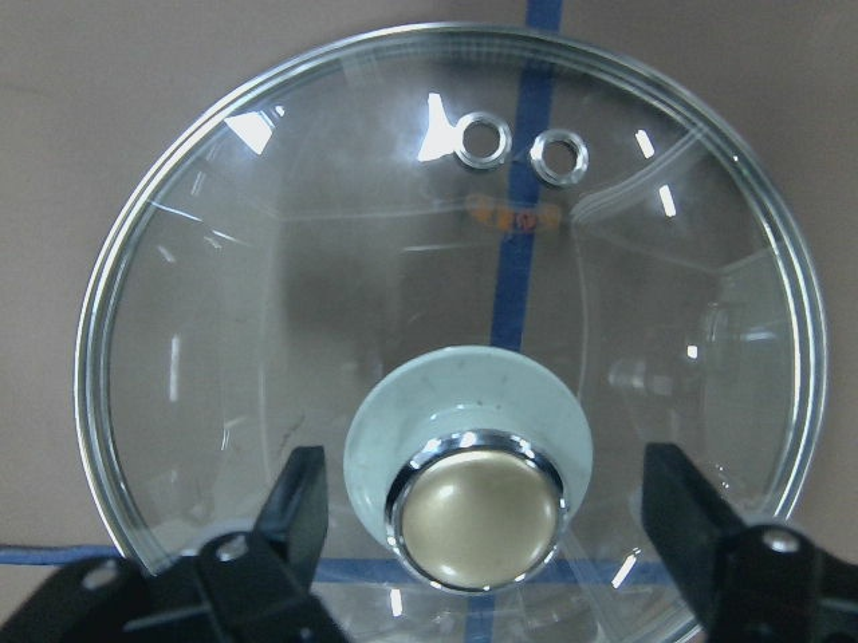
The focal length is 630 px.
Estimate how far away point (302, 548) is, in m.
0.125
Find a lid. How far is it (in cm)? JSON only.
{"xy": [409, 193], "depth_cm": 19.1}
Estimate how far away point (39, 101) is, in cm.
17.8
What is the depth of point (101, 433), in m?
0.206
